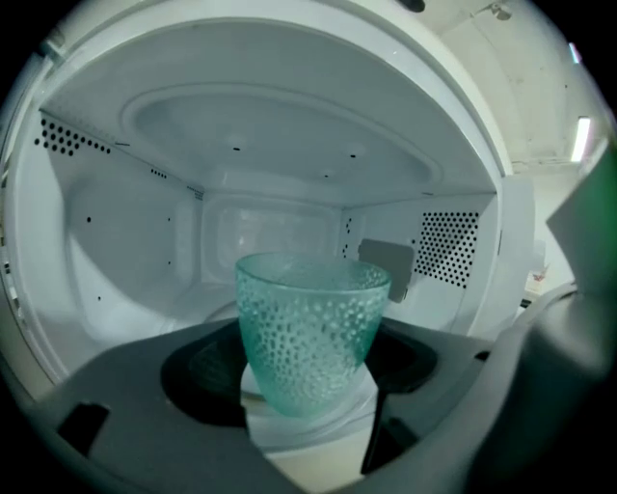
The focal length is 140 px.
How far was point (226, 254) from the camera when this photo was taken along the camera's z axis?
0.834 feet

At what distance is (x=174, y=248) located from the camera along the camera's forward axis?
0.590 ft

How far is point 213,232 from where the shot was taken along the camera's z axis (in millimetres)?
243

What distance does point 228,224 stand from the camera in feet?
0.82

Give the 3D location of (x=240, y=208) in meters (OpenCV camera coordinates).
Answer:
(-0.128, -0.071, 0.253)

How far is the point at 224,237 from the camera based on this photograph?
0.821 feet

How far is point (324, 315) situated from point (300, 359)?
0.090 feet

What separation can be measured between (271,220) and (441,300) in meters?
0.28

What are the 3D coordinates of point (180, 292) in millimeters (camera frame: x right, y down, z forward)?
(-210, 75, 187)

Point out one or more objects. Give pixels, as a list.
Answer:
- white turntable (308, 433)
- teal dimpled glass cup (310, 338)

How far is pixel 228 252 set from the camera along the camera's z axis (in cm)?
25.5

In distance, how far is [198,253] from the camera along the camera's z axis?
0.23 metres

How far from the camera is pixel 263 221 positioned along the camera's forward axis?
27.0 cm

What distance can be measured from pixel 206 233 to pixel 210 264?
59 mm

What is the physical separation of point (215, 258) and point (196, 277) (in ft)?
0.17
